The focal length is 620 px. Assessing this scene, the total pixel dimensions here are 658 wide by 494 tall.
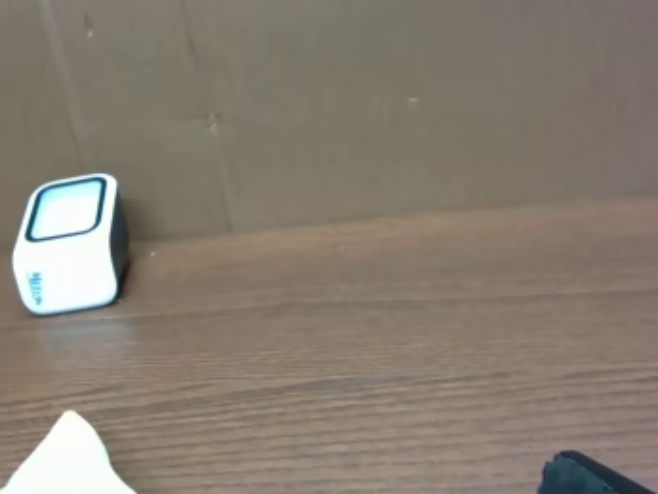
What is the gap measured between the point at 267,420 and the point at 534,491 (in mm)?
154

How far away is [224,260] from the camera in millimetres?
597

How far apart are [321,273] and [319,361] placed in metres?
0.128

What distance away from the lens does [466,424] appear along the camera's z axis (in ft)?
1.199

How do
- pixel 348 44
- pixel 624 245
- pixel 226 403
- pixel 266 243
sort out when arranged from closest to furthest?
pixel 226 403, pixel 624 245, pixel 348 44, pixel 266 243

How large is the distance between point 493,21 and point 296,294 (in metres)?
0.292

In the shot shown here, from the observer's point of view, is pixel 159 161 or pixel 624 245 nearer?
pixel 624 245

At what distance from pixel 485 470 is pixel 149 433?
20.0 cm

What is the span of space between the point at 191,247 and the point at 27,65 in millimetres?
249

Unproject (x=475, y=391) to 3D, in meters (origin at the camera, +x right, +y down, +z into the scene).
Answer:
(0.088, 0.088, 0.391)

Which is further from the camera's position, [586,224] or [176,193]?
[176,193]

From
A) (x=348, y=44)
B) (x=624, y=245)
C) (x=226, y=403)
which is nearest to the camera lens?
(x=226, y=403)

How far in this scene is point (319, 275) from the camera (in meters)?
0.546

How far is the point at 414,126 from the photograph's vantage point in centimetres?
60.4

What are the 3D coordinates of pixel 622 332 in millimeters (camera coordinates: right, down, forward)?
(188, 56, 428)

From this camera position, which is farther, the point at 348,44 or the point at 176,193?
the point at 176,193

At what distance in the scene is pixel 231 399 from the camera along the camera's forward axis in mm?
404

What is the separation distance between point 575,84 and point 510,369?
300 mm

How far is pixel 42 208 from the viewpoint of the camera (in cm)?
55.8

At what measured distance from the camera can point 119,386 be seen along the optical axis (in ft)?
1.406

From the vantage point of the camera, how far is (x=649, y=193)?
62.0cm

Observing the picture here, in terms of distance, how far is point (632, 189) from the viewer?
2.041 feet

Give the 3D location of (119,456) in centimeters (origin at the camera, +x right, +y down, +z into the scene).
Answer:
(-12.9, 12.9, 36.4)
